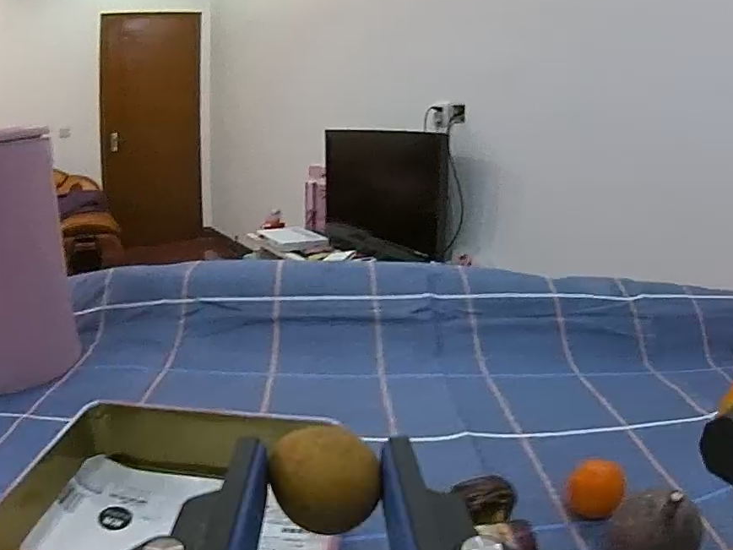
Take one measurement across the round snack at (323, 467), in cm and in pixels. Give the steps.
True span ≈ 2.6 cm
Endpoints: (315, 425), (336, 533)
Span in pixels = √((336 − 315)² + (533 − 425)²) = 110 px
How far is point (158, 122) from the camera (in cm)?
398.7
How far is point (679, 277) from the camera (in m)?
1.056
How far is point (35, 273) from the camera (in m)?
0.380
